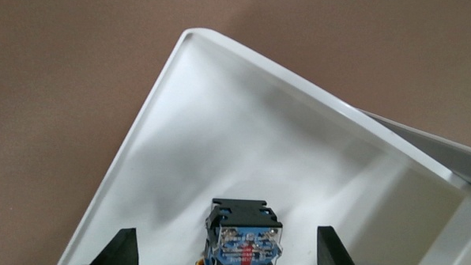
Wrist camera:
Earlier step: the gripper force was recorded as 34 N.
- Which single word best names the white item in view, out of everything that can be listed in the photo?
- Tray
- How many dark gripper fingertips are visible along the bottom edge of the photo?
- Two
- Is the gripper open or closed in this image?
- The gripper is open, with its two fingers apart.
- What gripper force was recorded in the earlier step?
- 34 N
